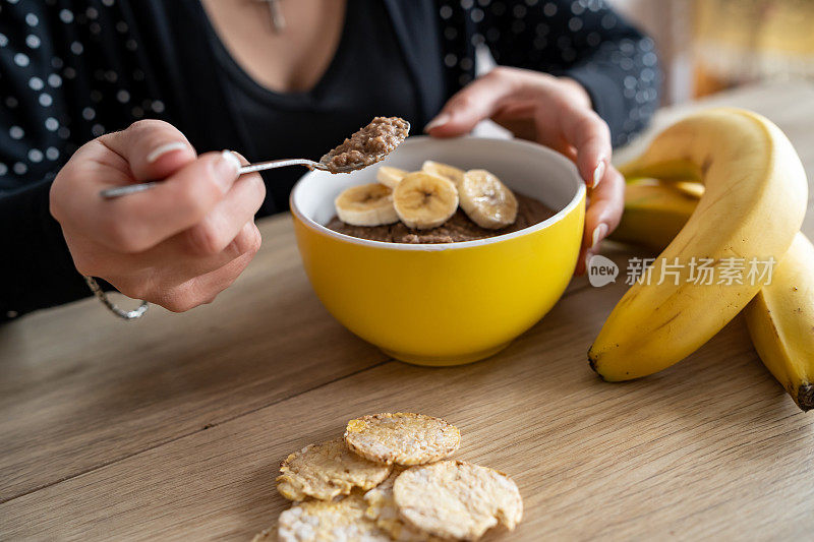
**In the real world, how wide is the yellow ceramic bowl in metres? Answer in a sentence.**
I'd say 0.133 m.

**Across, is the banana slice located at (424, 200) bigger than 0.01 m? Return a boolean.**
true

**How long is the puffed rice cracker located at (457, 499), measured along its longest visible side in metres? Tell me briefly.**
Around 0.054 m, longest side.

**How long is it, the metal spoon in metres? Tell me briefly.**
Roughly 0.129 m at its longest.

